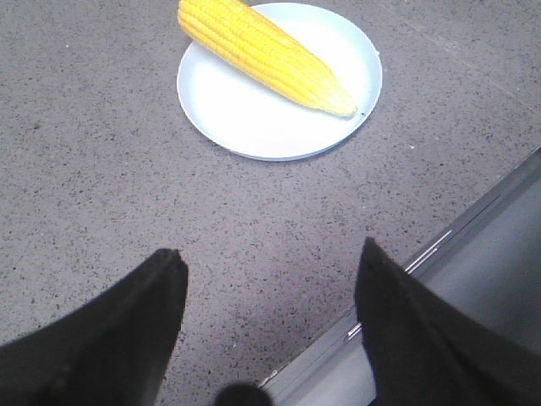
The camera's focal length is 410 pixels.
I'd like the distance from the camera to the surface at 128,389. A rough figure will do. 8 cm
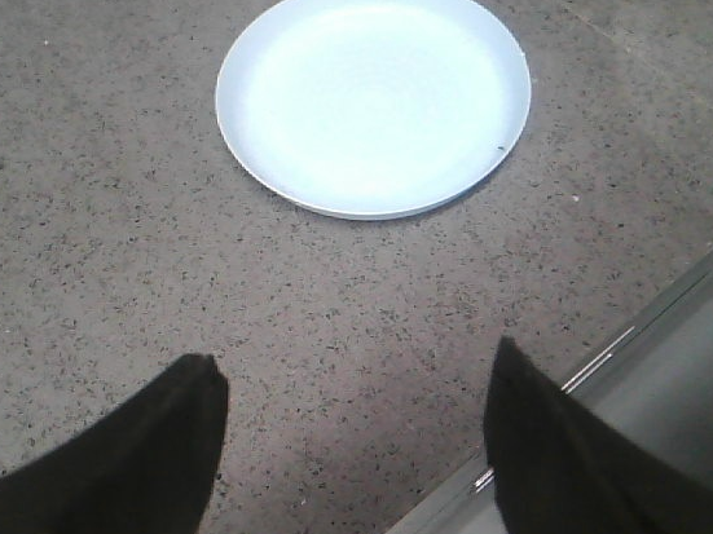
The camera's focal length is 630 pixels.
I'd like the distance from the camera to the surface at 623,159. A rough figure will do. 36 cm
